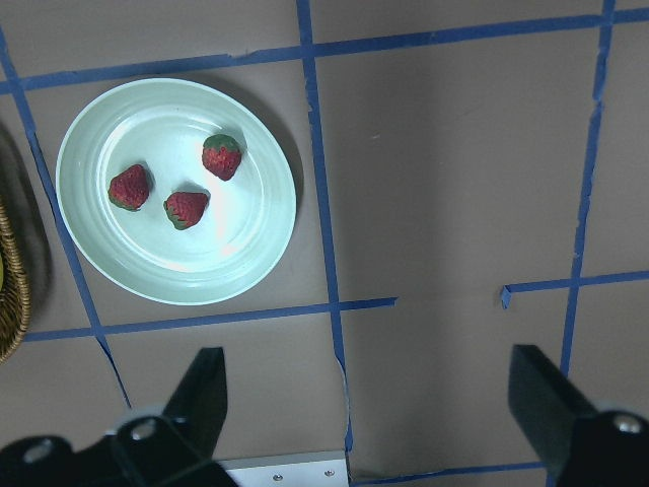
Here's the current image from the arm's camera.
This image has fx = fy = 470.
<question>Relative to where the hand is now, is the strawberry at (221, 152) left or right?</question>
<answer>Left.</answer>
<question>How far does the hand have to reach forward to get level with the strawberry at (221, 152)?</question>
<answer>23.1 cm.</answer>
<question>Looking at this wrist-camera photo, should the end effector go up or down to be pointed right at the strawberry at (221, 152)?</question>
<answer>Up.</answer>
